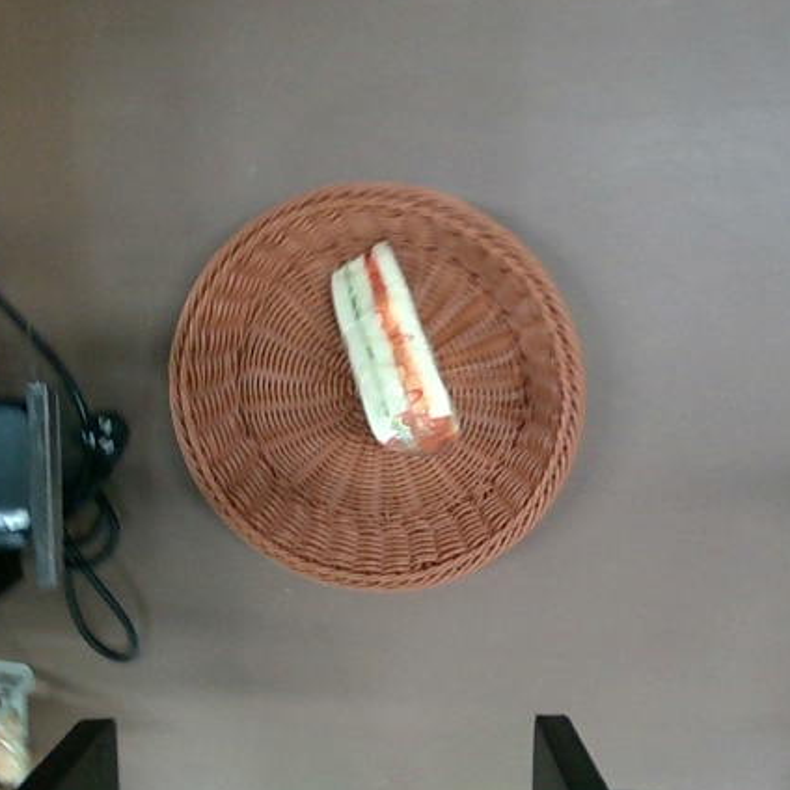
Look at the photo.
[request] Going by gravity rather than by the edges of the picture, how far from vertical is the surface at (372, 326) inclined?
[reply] 46°
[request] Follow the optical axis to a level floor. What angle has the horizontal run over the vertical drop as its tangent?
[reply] 13°
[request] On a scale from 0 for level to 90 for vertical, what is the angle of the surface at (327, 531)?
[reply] 38°
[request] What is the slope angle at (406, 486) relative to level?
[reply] 4°
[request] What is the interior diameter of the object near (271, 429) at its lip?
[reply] 10.7 in
